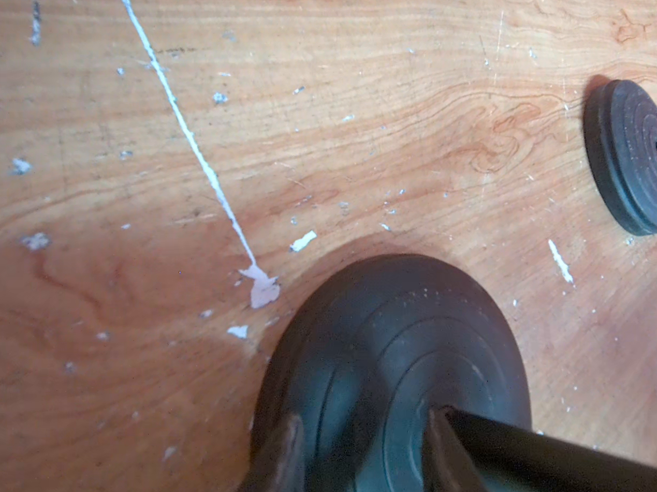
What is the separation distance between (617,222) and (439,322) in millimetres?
203

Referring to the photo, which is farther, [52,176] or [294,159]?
[294,159]

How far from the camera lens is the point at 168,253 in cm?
10.6

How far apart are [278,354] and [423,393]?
4.5cm

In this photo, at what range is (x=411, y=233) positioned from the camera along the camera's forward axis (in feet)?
0.482

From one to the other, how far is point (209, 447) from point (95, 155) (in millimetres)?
80

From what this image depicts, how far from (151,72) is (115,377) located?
3.14 inches

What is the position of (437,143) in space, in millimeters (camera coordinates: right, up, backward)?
(51, 45, -161)

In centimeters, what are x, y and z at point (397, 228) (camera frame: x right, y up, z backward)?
(2.9, 0.7, -14.4)

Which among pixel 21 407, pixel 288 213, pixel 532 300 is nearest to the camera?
pixel 21 407

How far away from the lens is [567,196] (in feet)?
0.680

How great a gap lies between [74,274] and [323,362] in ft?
0.220

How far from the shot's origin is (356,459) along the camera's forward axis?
0.102 meters

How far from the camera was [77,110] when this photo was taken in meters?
0.099

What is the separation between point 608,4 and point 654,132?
127 millimetres

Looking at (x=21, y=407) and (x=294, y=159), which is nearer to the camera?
(x=21, y=407)

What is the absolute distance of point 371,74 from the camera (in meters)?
0.148

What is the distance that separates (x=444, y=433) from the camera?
0.275 ft

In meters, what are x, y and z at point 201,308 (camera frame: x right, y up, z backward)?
(-0.036, -0.016, -0.108)

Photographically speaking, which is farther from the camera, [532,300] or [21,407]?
[532,300]

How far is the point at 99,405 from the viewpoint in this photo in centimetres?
9.5

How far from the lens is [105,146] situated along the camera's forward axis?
4.00 inches

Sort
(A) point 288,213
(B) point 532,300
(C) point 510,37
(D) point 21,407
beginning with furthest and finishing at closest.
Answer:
(C) point 510,37
(B) point 532,300
(A) point 288,213
(D) point 21,407
